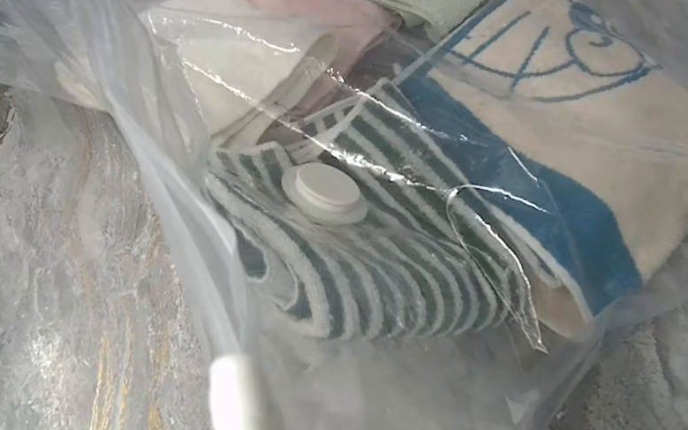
<question>How far off is the spot at pixel (619, 109) from whoever took this picture? I need it in mm. Digits only.</question>
<answer>438</answer>
<question>Next: the spot at pixel (26, 398) or the blue drawing located at (583, 114), which is closer to the camera?</question>
<answer>spot at pixel (26, 398)</answer>
<question>What's the camera depth reading for the spot at pixel (86, 284)? I need it in mm. Digits only.</question>
<answer>402</answer>
